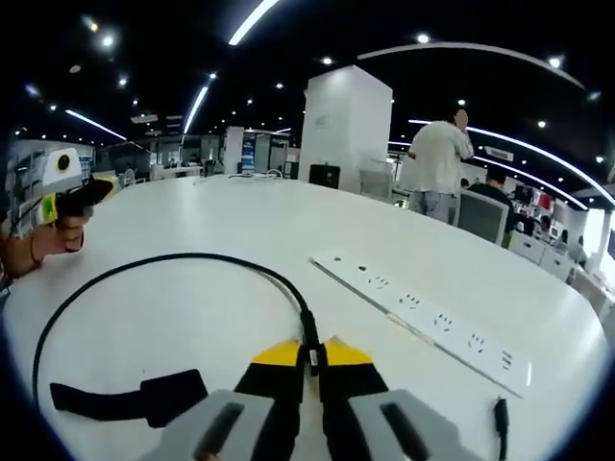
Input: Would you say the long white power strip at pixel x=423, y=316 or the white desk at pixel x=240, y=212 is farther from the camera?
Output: The white desk
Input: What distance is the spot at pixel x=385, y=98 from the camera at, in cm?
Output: 245.5 centimeters
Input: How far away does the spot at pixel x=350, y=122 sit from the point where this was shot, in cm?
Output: 227.4 centimeters
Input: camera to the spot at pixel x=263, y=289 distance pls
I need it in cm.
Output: 18.8 centimeters
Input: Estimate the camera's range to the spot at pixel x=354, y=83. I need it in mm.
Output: 2048 millimeters
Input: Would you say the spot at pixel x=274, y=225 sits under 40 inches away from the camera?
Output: Yes
